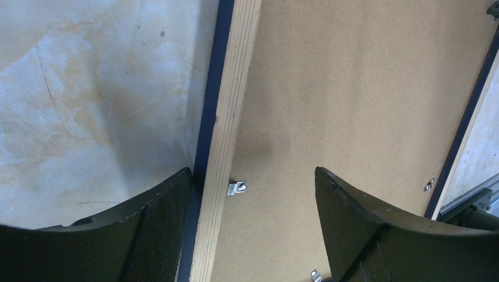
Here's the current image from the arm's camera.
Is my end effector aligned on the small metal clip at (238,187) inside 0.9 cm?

No

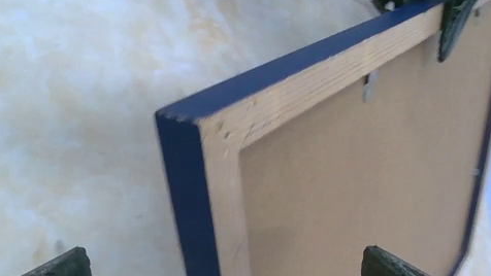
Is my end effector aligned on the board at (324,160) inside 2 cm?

No

